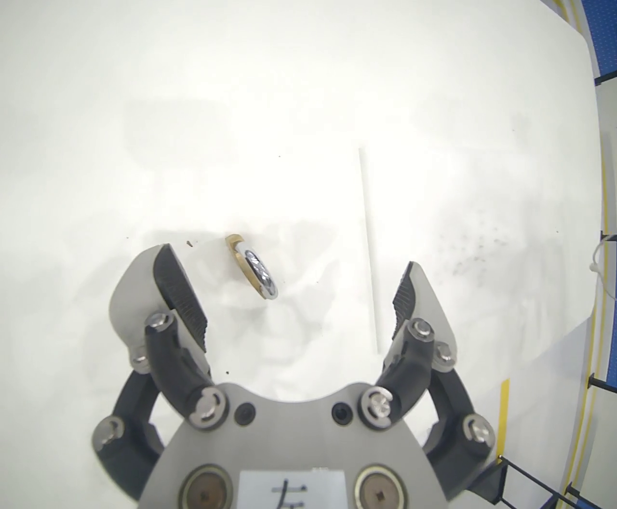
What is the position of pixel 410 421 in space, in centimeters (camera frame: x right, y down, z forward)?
(13.0, 19.4, 25.8)

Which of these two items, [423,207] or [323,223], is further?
[423,207]

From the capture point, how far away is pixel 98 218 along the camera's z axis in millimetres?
138

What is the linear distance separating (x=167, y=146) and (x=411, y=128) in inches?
8.34

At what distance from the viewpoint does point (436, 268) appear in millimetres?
242

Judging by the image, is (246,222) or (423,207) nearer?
(246,222)

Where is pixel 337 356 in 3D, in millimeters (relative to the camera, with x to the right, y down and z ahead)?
(35, 93, 211)

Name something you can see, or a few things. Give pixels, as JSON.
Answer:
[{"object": "padlock", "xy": [253, 268]}]

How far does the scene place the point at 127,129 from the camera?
139 millimetres

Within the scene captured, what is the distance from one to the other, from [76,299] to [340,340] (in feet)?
0.652

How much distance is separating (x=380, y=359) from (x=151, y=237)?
22.8cm

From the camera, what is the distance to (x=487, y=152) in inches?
10.12

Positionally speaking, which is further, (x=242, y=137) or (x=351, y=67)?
(x=351, y=67)

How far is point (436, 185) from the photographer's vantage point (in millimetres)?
232

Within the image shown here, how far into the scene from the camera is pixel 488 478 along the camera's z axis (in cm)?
172.2

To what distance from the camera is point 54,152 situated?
0.126 meters

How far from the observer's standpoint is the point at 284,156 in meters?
0.176

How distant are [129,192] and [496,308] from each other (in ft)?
1.352
